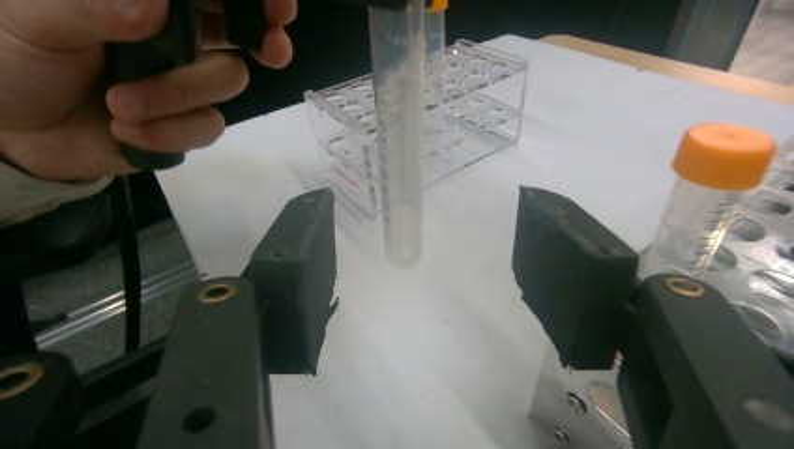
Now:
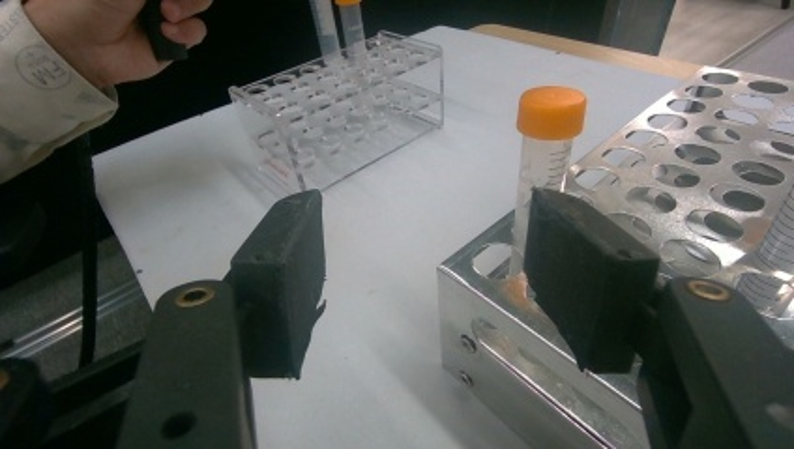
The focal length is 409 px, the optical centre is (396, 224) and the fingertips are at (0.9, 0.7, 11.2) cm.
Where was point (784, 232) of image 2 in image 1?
out of view
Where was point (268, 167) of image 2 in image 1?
[335, 174]
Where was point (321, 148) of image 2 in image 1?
[394, 160]
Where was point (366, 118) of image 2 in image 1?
[440, 131]
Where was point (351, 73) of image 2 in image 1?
[429, 83]
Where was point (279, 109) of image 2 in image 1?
[357, 118]
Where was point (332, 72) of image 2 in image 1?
[411, 80]
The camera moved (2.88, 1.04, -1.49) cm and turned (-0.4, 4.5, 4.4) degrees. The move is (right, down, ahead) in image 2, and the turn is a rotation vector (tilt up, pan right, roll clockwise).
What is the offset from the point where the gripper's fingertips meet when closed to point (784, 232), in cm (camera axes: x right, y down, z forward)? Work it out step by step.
In image 1: out of view, so can't triangulate
Estimated depth: about 13.2 cm
Right of the camera: about 12.7 cm
Down from the camera: about 0.3 cm
Offset = (right, down, depth) - fingertips = (12.7, 0.3, 13.2) - (0.9, 0.7, 11.2) = (11.8, -0.4, 2.0) cm
If I closed now, would that point be between the fingertips? no
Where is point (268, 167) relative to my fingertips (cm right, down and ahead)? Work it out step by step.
In image 1: (335, 174)
Lens distortion: small
Without the rotation = (335, 174) rotated by (0.4, -4.5, -4.4) degrees = (298, 176)
Parallax in x = 298 - 268 = 30 px
Pixels from centre = 298 - 396 = -98 px
Depth = (focal length * move right - pixels from centre * move ahead) / parallax = (409 * 2.88 - (-98) * (-1.49)) / 30 = (1177.92 - 146.02) / 30 = 1031.9 / 30 = 34.4 cm
Right of the camera = (x - centre x) * depth / focal length = (268 - 396) * 34.4 / 409 = -10.8 cm
Down from the camera = (y - centre y) * depth / focal length = (167 - 224) * 34.4 / 409 = -4.8 cm
Offset = (right, down, depth) - fingertips = (-10.8, -4.8, 34.4) - (0.9, 0.7, 11.2) = (-11.7, -5.5, 23.2) cm
If I closed now, would that point be between the fingertips? no
